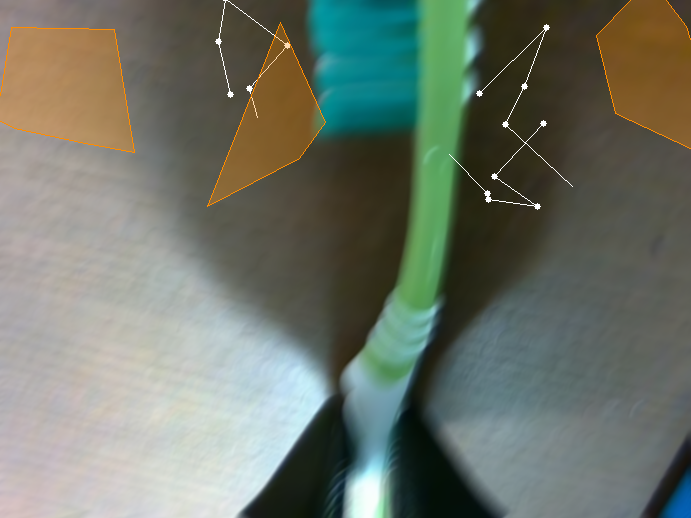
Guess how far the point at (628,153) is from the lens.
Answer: 60 millimeters.
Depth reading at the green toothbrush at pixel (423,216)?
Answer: 66 millimeters.
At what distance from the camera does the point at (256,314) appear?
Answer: 85 millimeters.
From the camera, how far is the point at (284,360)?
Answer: 90 millimeters.
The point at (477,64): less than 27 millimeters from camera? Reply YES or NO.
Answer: NO.
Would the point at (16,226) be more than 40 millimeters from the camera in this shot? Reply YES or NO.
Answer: YES.
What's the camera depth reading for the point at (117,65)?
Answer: 64 millimeters.
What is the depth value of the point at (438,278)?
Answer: 71 millimeters.
